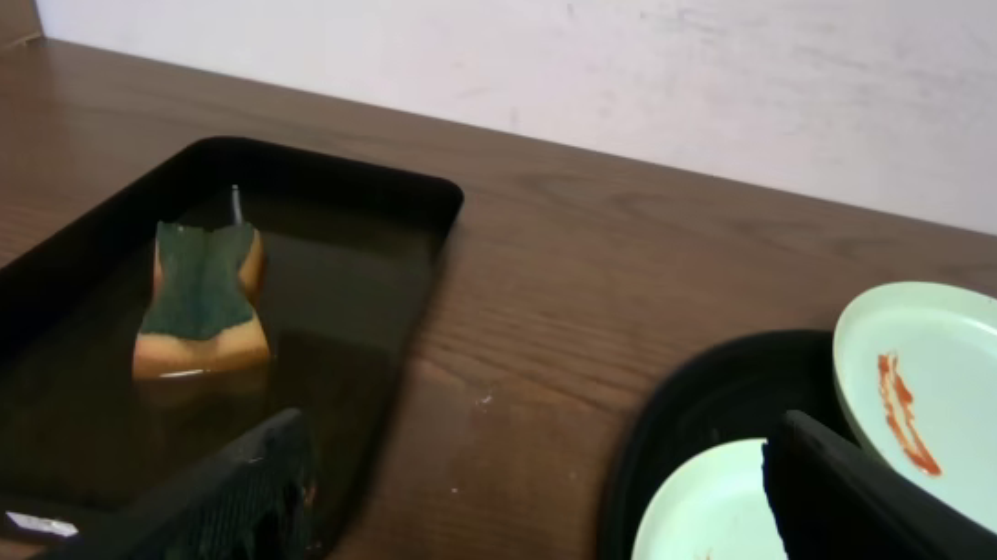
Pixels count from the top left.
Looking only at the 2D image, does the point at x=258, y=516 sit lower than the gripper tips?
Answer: Yes
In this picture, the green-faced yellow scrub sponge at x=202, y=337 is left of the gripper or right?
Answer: Left
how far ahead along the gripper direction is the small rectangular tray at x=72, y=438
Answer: About 11.5 cm
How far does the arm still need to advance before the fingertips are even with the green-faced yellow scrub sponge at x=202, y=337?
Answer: About 15.9 cm
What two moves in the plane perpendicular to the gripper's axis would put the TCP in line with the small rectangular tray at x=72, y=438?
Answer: 20.0 cm to the left, 11.7 cm down
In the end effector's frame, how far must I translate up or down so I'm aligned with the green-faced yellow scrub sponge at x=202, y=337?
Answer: 9.7 cm down
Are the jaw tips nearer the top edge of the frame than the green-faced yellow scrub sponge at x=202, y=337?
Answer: No
